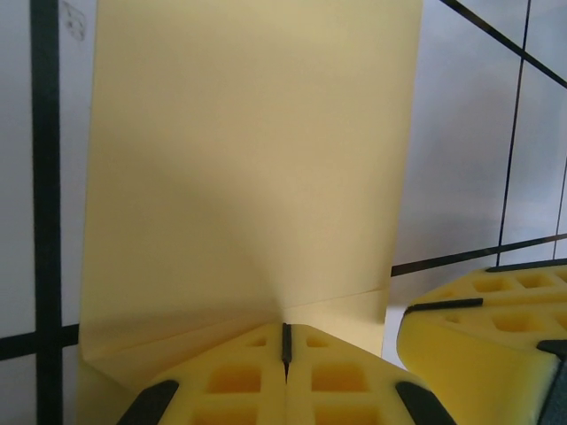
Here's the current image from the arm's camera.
How far does the surface at (517, 88) lie from the point of view of this shot in cm? Return JSON. Answer: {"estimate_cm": 18}
How far do you reckon the surface at (490, 17) is from the surface at (517, 88) in cm? Return JSON. Answer: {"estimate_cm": 4}
What's the camera depth reading for the surface at (188, 316) in cm? Return JSON. Answer: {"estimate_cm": 8}
